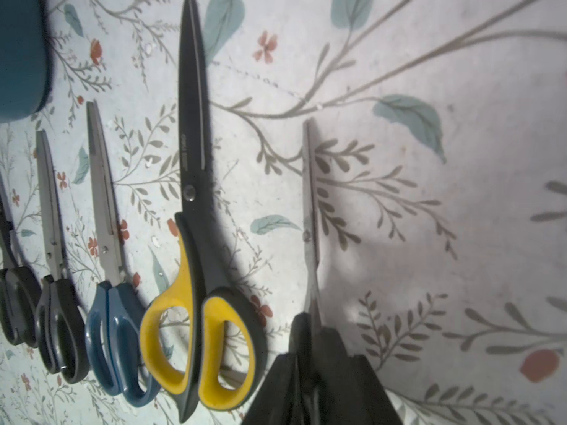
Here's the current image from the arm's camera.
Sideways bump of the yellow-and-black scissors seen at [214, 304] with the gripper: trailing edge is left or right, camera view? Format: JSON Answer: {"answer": "right"}
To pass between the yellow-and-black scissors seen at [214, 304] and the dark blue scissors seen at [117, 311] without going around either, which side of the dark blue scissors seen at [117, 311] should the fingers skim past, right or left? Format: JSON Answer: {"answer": "right"}
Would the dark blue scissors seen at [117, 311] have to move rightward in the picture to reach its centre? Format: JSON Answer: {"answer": "yes"}
